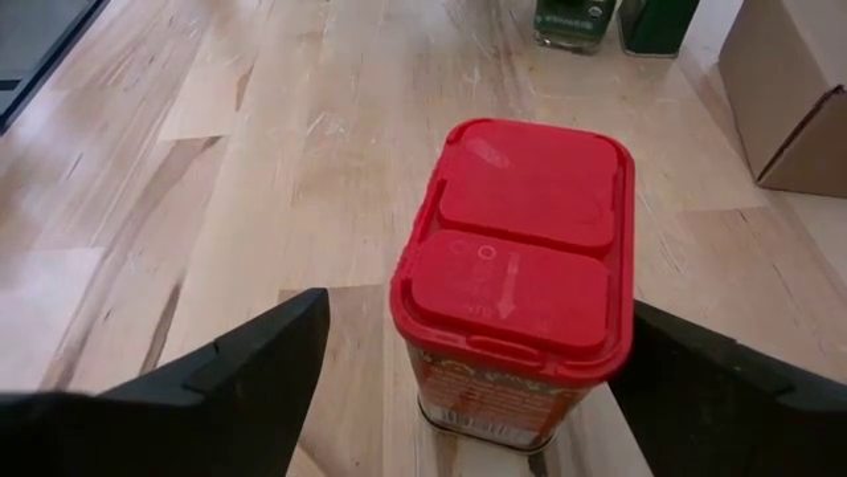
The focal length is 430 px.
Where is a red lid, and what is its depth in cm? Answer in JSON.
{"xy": [512, 280], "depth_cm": 8.1}
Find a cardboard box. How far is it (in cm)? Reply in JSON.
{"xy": [784, 53], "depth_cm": 18.8}
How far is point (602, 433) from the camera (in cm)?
14.3
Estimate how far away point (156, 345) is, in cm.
17.1
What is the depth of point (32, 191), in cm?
22.6
